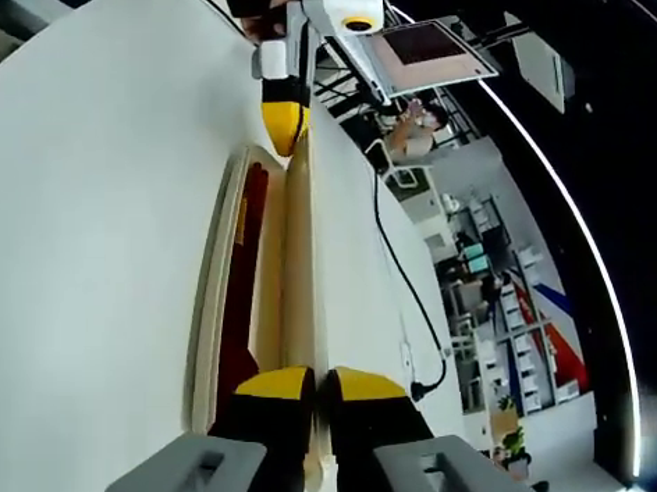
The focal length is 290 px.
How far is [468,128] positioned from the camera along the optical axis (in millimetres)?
5033

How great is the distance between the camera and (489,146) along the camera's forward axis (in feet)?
16.294

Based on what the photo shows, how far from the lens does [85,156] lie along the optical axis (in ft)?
0.383

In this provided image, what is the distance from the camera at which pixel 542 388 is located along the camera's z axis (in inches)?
125.77

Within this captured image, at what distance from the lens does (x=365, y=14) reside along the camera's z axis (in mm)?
180

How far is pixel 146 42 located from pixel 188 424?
0.956 ft

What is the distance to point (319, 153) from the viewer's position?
1.410 feet

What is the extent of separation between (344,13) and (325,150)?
28.4 cm

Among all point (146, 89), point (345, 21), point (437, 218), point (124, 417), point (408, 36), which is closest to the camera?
point (124, 417)

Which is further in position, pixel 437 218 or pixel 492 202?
pixel 492 202

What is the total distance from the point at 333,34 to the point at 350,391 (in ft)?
0.904

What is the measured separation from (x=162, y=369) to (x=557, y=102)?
136.17 inches

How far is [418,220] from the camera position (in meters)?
3.207

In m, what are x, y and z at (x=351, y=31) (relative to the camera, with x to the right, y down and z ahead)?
(0.021, -0.190, 0.209)

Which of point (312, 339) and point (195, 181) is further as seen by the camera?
point (195, 181)

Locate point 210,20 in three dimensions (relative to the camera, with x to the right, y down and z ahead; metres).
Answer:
(-0.153, -0.295, 0.276)

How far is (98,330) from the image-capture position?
0.102 meters

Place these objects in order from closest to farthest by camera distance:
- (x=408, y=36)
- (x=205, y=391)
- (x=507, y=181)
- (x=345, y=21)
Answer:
(x=205, y=391)
(x=345, y=21)
(x=408, y=36)
(x=507, y=181)

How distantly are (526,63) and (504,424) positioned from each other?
3.680m

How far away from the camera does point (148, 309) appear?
132 millimetres

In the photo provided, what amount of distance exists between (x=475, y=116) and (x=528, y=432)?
5.718 meters

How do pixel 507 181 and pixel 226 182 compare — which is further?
pixel 507 181

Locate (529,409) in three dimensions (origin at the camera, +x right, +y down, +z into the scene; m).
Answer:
(3.020, 2.486, 3.129)
